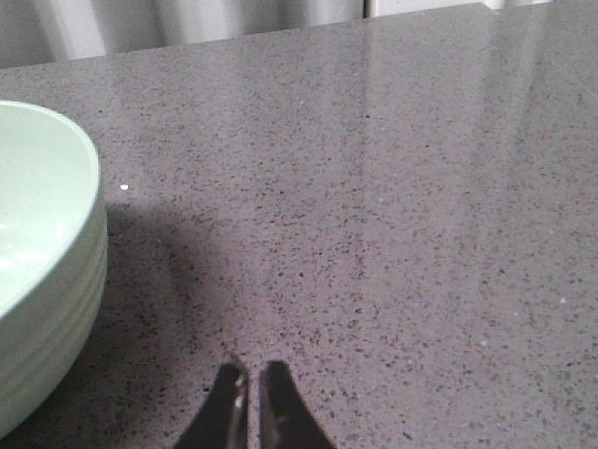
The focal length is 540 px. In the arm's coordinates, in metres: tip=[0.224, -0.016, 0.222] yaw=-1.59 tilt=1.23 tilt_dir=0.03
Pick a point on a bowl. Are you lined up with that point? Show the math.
Bowl: pixel (0, 234)
Where the gripper would land, going straight down: below the picture
Gap right in the picture: about -0.146 m
Gap up in the picture: about 0.171 m
Picture right, in the arm's axes = (cos(yaw), sin(yaw)) = (cos(-1.59), sin(-1.59)) = (-0.019, -1.000)
Picture up, in the arm's axes = (-sin(yaw), cos(yaw)) = (1.000, -0.019)
Move = gap right * picture right + gap up * picture up = -0.146 * (-0.019, -1.000) + 0.171 * (1.000, -0.019) = (0.174, 0.143) m
Goal = tip + move = (0.224, -0.016) + (0.174, 0.143) = (0.398, 0.127) m
Length of the move = sqrt(0.174^2 + 0.143^2) = 0.225 m
Lined up (within 0.02 m)? 0.225 >= 0.02, so no
